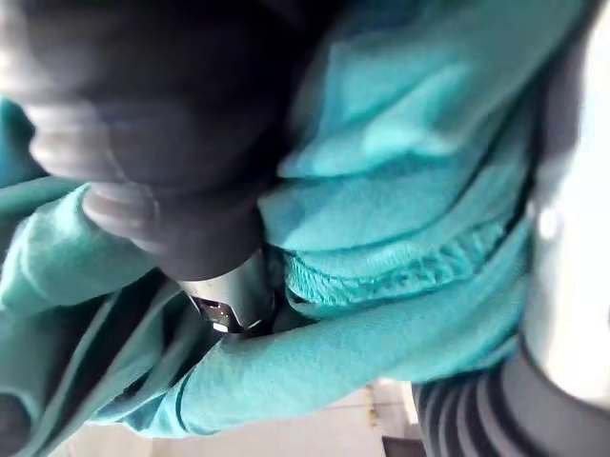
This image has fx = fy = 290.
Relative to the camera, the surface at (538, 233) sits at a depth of 0.062 m.
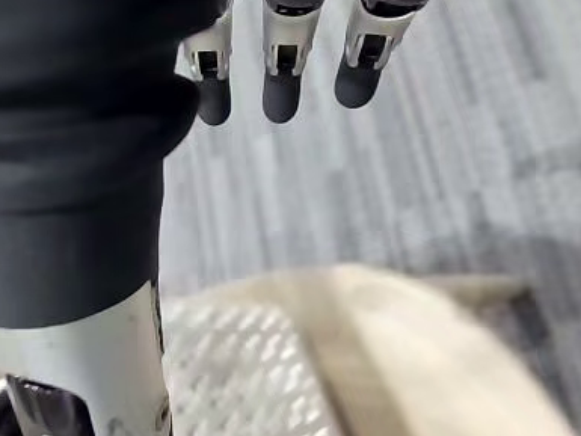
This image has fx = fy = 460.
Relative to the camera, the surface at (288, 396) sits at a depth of 0.199 m.
